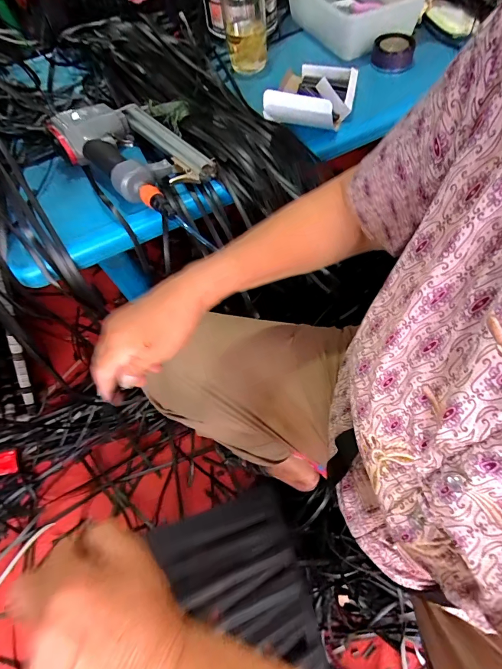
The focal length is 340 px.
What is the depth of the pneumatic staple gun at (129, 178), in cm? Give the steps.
Edge pixels: (48, 125), (215, 173)
Actual size ≈ 26.7 cm
Size in the image = √((215 − 48)² + (173 − 125)²) = 174 px
Depth = focal length × actual size / size in the image = 340 × 26.7 / 174 = 52.2 cm
